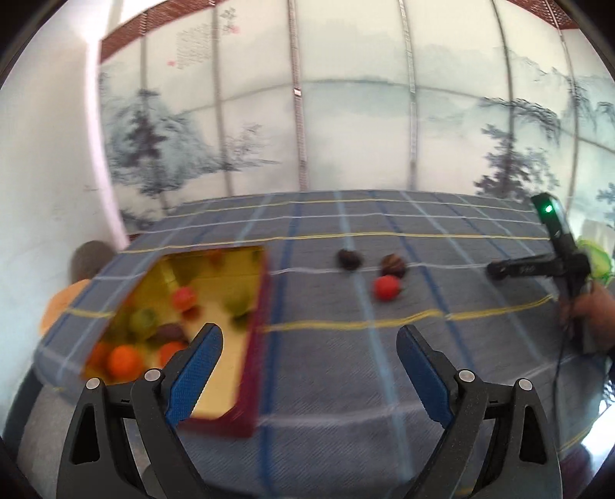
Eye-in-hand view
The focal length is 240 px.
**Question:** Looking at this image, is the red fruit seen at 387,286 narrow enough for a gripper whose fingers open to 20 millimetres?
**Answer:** no

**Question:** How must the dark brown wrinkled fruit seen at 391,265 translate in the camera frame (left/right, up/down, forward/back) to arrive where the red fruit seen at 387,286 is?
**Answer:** left: 20 millimetres; down: 24 millimetres; back: 41 millimetres

